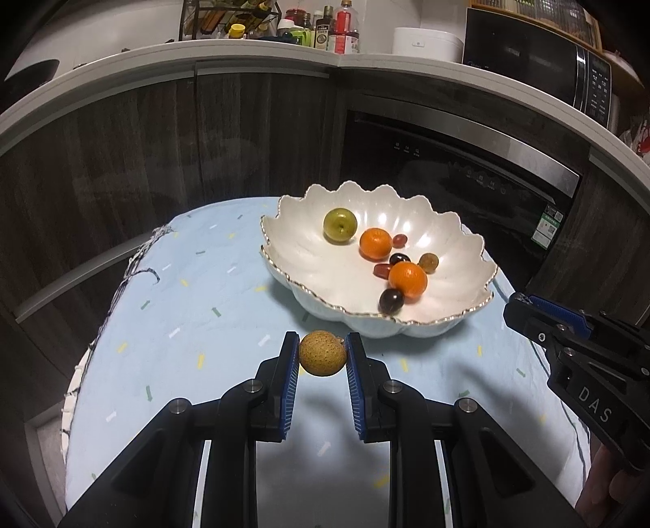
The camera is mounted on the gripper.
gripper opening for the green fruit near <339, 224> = 1.9 in
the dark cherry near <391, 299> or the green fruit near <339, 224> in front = the dark cherry
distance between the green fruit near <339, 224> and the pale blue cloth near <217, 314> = 7.7 in
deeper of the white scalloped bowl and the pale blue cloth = the white scalloped bowl
